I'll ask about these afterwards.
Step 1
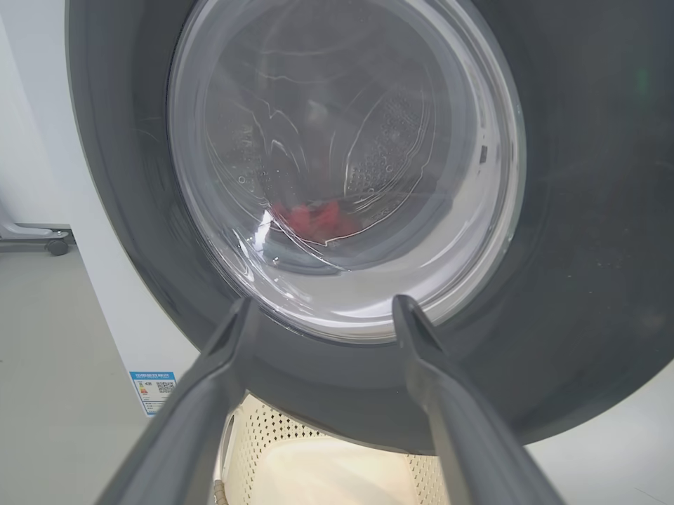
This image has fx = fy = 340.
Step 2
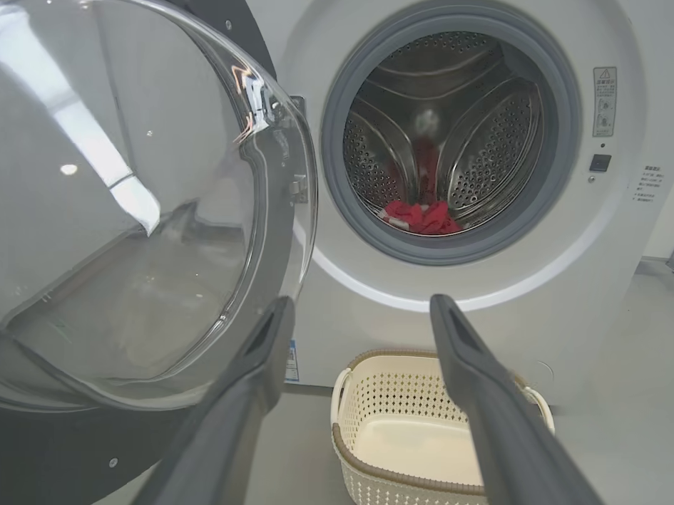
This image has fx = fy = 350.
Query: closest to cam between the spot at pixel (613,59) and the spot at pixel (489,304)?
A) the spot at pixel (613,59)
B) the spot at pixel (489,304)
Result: A
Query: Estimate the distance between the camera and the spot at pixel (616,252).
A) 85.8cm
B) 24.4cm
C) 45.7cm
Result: C
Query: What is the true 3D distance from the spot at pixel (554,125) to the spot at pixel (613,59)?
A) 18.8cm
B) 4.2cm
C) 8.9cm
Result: C
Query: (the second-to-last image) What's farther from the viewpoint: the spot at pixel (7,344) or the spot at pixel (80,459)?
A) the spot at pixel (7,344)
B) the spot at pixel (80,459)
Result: A
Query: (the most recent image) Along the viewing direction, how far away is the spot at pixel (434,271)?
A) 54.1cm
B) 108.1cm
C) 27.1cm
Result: A
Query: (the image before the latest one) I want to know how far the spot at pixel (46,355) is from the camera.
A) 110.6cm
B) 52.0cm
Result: B
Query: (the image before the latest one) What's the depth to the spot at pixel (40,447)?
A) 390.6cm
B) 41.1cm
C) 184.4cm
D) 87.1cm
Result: B
